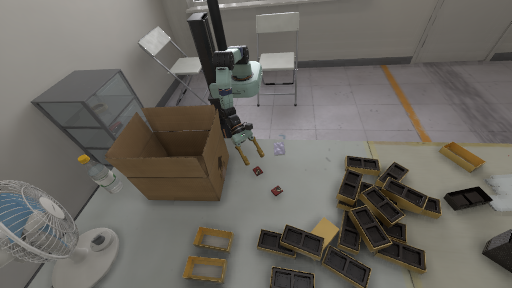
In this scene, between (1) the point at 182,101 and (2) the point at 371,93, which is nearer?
(2) the point at 371,93

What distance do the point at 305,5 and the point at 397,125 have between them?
5.535 feet

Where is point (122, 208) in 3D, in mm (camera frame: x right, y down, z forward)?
(-549, 265, 853)

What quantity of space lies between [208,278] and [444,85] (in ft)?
10.05

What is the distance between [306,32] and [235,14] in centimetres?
91.6

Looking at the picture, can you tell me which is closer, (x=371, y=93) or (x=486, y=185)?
(x=486, y=185)

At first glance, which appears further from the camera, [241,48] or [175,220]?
[241,48]

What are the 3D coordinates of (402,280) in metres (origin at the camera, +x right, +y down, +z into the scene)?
(0.422, 0.393, 0.598)

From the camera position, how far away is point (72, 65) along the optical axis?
1546mm

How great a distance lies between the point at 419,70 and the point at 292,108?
1745mm

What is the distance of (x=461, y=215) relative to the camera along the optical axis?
700 millimetres

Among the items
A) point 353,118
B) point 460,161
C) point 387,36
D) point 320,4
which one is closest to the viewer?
point 460,161

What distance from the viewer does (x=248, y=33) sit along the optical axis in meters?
2.72

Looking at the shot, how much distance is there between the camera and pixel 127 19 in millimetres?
2052

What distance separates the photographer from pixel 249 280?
63.6 cm

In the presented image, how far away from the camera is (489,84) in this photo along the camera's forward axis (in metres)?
2.30

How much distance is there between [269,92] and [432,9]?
2.00m

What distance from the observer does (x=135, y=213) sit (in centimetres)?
83.2

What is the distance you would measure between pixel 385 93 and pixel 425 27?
3.056 ft

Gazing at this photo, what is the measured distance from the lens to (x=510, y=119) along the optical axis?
1.93m

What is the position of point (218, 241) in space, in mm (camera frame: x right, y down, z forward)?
(-131, 340, 724)

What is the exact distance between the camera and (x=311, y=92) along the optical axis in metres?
2.54

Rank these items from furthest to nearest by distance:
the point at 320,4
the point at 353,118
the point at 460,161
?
the point at 320,4 → the point at 353,118 → the point at 460,161
